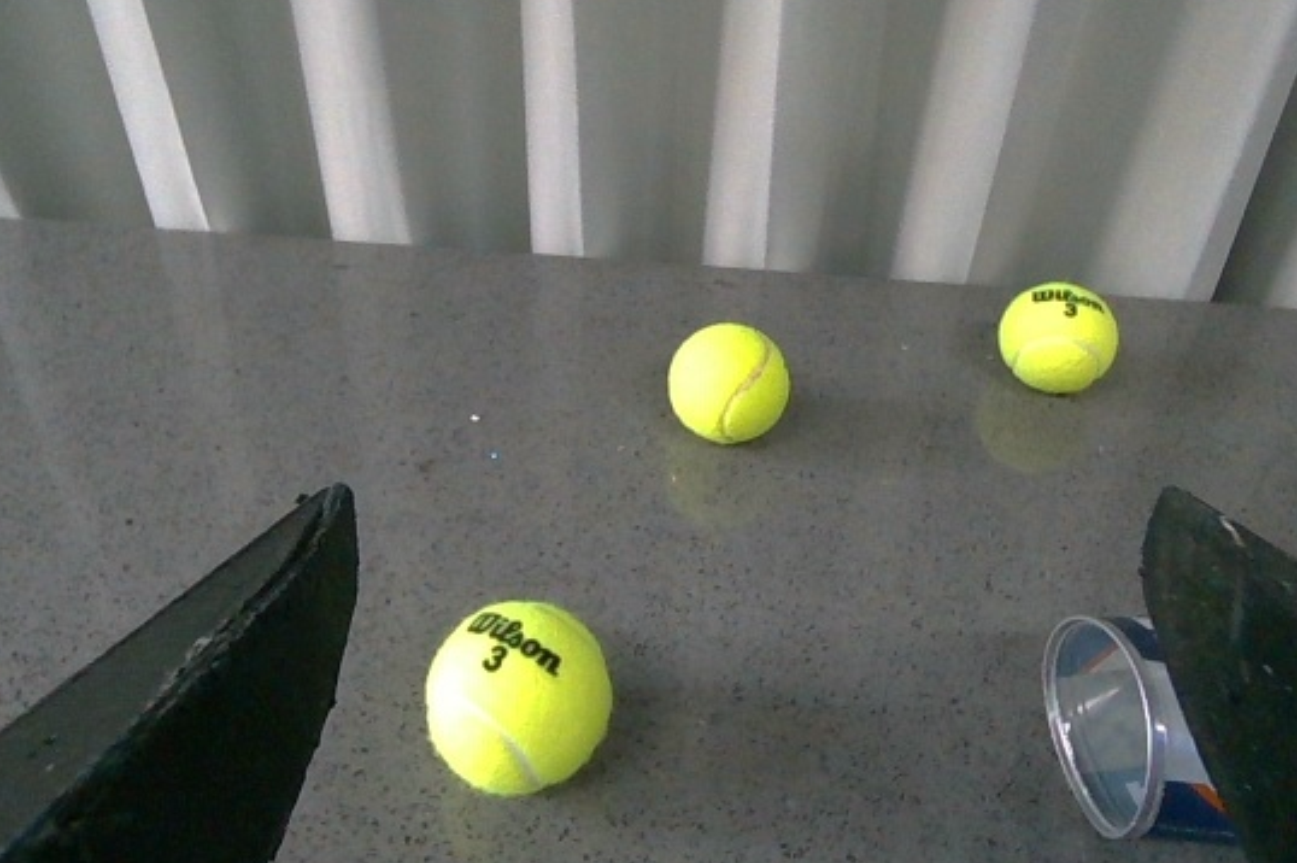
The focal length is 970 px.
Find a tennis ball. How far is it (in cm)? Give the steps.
Pixel: (517, 695)
Endpoints: (519, 601), (519, 796)
Apparent span = 796 - 601 = 195 px
Physical span: about 6.6 cm
Distance from the camera = focal length * physical span / apparent span = 970 * 6.6 / 195 = 32.8 cm
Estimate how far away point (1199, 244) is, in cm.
68.7
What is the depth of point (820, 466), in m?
0.531
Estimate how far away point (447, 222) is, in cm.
75.7
